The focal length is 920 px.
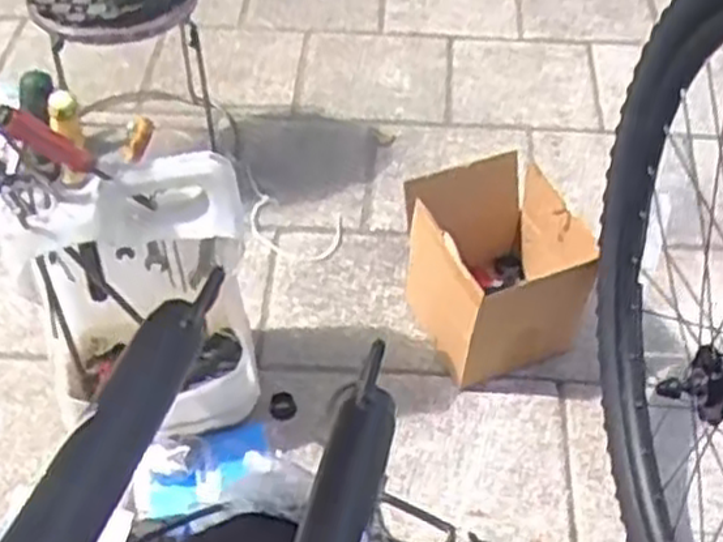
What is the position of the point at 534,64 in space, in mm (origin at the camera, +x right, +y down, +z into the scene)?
(289, -340, 1569)

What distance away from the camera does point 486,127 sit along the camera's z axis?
57.80 inches

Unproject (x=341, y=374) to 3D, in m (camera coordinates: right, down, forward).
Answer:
(-0.025, 0.130, 1.157)

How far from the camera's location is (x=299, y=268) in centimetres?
127.3

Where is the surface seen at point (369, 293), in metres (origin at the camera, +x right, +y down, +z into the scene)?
(0.012, 0.031, 1.253)

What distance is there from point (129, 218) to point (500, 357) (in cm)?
47.8

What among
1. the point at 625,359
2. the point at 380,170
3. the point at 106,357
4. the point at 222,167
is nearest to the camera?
the point at 222,167

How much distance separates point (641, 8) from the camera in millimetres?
1703

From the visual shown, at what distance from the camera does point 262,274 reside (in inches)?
48.47

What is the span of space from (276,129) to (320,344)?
401 millimetres

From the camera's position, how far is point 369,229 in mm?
1331

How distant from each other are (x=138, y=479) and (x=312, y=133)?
63.1 centimetres

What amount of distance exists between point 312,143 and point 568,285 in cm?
51.5

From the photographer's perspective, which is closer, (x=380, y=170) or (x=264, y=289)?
(x=264, y=289)

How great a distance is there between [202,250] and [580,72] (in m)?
0.86

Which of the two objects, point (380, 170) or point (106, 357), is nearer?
point (106, 357)

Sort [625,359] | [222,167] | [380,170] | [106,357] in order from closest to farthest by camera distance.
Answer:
[222,167], [625,359], [106,357], [380,170]

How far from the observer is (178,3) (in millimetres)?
1197

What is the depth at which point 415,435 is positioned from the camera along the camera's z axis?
1094 mm

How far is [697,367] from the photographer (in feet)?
2.47

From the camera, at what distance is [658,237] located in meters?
0.96

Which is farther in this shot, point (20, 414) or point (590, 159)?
point (590, 159)

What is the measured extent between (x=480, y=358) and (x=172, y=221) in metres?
0.41
